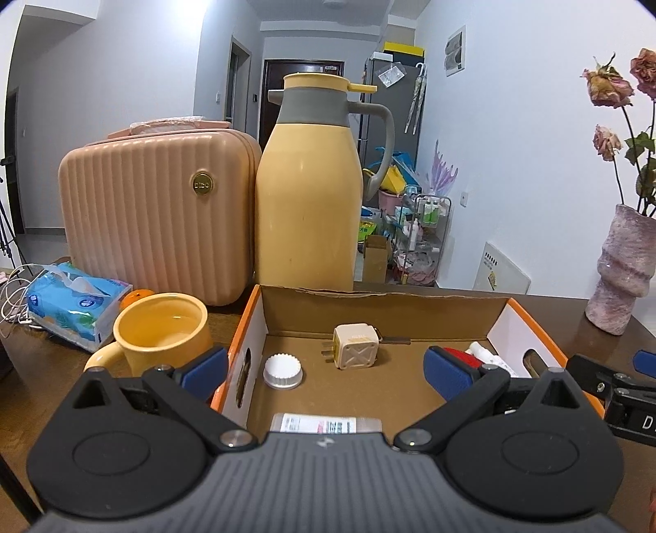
If the labelled bottle near (325, 423) were moved to exactly where the yellow thermos jug is, would it look smaller in the photo? Yes
To pass between the cream plug adapter and the blue tissue pack without going around either, which side of the cream plug adapter should the fingers skim past, right or left? Left
If arms enter from the left and right edges of the photo and the nearer arm always does the grasp, should the left arm take the blue tissue pack? Yes
With only the camera's flash lighting them and equally reflective surfaces, which should I tell someone will look dimmer, the yellow thermos jug or the labelled bottle near (325, 423)? The yellow thermos jug
Which of the two gets the larger horizontal pixel coordinate, the yellow thermos jug or the yellow mug? The yellow thermos jug
